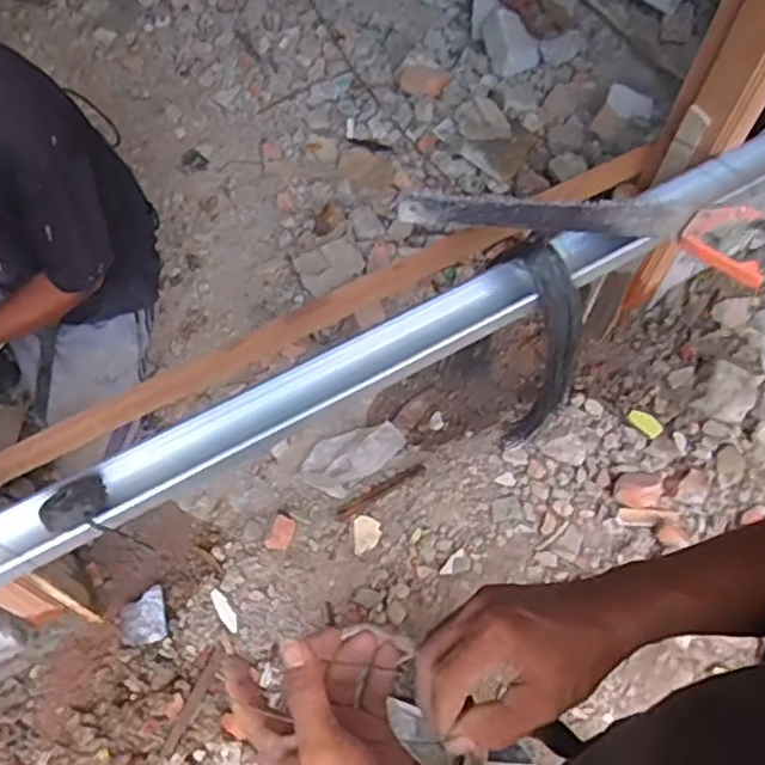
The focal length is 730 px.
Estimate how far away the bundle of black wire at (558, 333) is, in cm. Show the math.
Edge pixels: (535, 238), (541, 426)
True size: about 29.0 cm
Size in the image = sqrt((541 - 535)^2 + (426 - 238)^2) = 188 px
Distance = focal length * true size / size in the image = 730 * 29.0 / 188 = 112.6 cm
